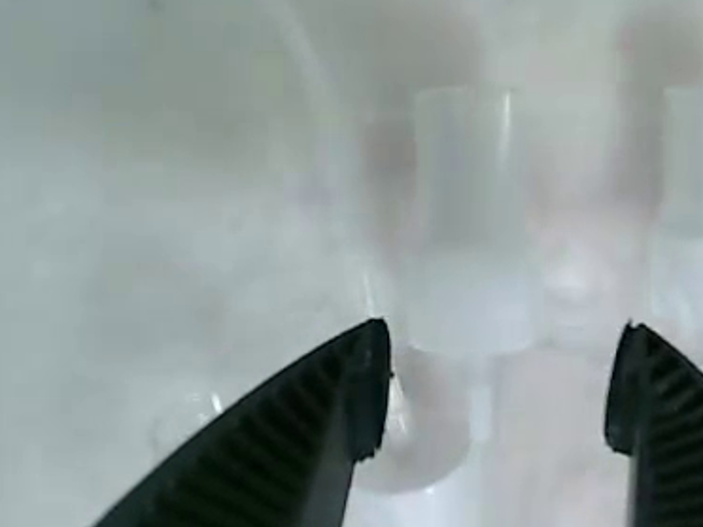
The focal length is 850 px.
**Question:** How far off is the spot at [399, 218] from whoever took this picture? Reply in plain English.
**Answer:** Close to 5.8 inches.

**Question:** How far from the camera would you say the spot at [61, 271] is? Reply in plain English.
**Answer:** It's roughly 5.7 inches from the lens.

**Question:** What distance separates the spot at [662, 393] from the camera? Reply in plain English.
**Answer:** About 4.4 inches from the camera.

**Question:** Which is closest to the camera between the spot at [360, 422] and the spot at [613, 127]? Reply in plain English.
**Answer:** It's the spot at [360, 422].

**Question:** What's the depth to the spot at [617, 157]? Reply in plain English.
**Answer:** That's 5.9 inches.

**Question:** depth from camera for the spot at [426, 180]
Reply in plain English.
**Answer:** 5.7 inches.

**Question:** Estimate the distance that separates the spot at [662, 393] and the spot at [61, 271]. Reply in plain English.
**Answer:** The distance is about 3.8 inches.

